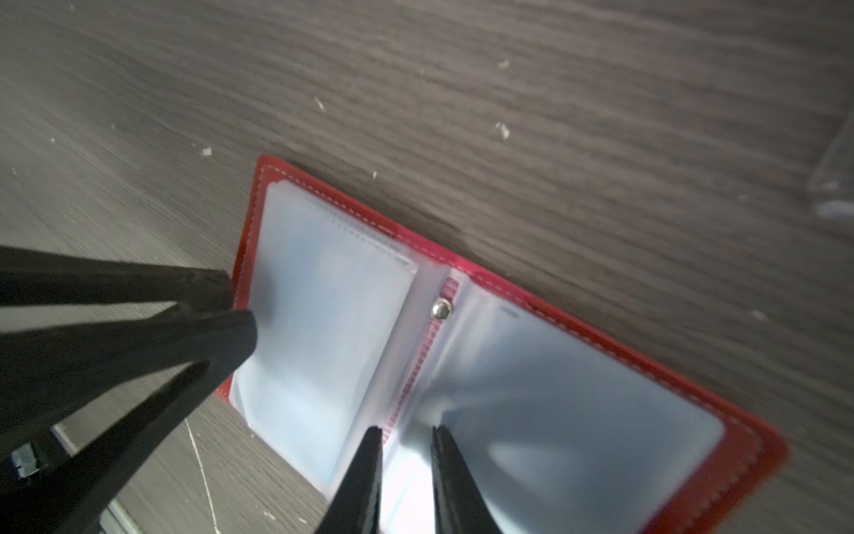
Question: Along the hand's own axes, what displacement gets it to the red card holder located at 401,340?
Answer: 0.1 centimeters left, 2.5 centimeters up, 1.5 centimeters forward

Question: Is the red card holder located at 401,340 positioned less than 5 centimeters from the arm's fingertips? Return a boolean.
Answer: True

